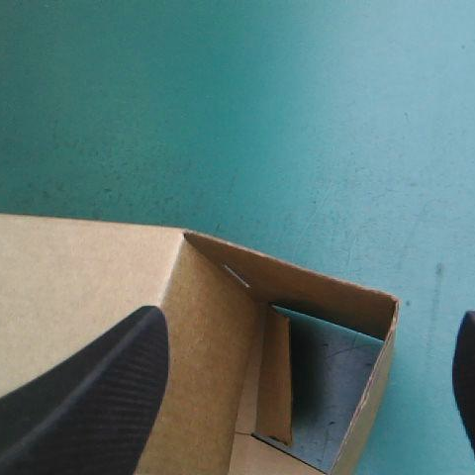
Checking alignment with the box at (68, 277): does the arm go left or right? Use a full sentence.
Answer:
With the gripper as reference, the box at (68, 277) sits to the left.
Ignoring left-right and up-down, how far ahead of the fingers along the tool axis is the box at (68, 277)? Use a full sentence.
Answer:
The forward distance from the fingertips along the tool axis to the box at (68, 277) is 132 mm.
